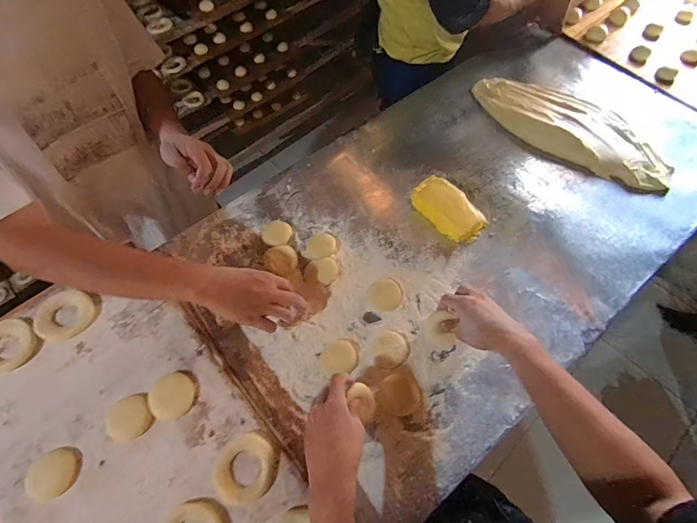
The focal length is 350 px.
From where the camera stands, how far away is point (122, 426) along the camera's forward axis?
1.636ft

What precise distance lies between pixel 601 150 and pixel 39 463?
43.45 inches

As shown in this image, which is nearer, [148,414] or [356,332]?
[148,414]

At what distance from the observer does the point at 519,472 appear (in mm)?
1313

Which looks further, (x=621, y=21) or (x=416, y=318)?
(x=621, y=21)

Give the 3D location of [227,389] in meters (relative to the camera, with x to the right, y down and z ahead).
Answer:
(-0.176, 0.185, 0.515)

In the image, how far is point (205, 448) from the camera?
49.0 cm

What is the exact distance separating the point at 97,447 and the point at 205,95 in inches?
55.31

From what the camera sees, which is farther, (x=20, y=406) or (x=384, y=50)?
(x=384, y=50)

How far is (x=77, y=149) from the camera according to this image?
61.8 centimetres

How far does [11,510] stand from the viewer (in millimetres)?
457

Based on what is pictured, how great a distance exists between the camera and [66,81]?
0.57 metres

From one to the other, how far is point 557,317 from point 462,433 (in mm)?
258

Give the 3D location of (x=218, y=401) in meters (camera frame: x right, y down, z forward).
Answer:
(-0.189, 0.202, 0.513)

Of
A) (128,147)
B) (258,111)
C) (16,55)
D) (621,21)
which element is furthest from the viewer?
(258,111)

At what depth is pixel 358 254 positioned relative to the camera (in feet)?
2.22

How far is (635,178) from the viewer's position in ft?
2.35

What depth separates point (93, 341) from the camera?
21.95 inches

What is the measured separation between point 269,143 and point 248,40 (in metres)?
0.53

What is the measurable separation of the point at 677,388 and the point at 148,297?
190.8 centimetres

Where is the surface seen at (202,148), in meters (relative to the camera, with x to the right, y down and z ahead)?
(-0.257, -0.199, 0.623)

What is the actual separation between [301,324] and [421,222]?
1.019 feet

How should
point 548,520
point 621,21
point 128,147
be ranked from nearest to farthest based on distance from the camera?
point 128,147
point 621,21
point 548,520
